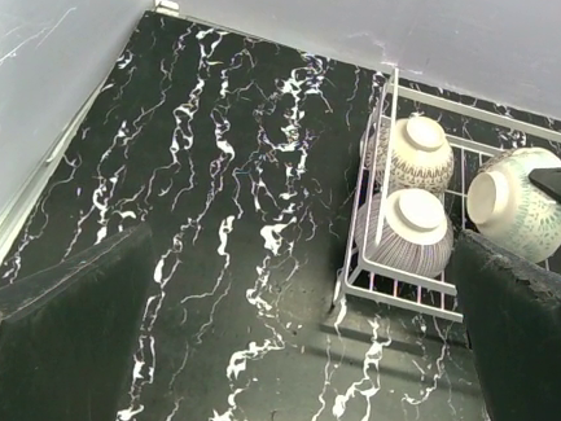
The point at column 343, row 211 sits 62 centimeters from the camera.
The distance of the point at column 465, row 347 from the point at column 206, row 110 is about 43 centimeters.
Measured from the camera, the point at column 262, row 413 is 48 centimeters away.
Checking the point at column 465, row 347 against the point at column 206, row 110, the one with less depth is the point at column 465, row 347.
